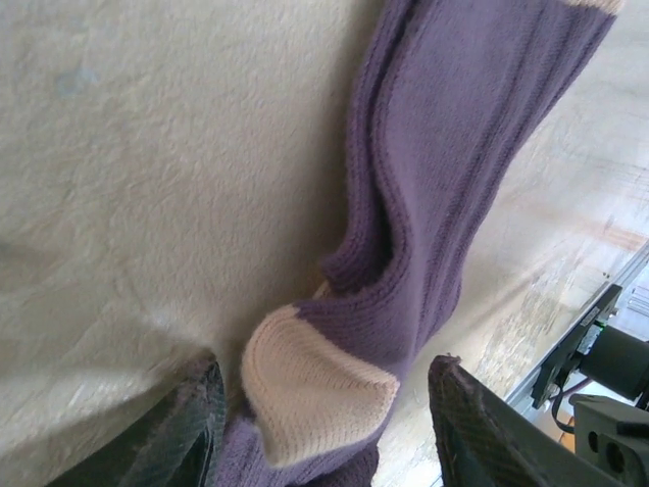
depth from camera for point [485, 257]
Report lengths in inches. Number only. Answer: 7.2
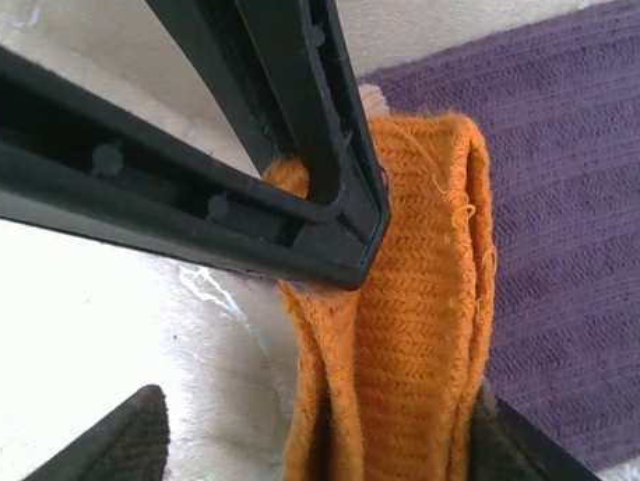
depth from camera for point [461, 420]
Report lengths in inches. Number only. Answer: 3.5
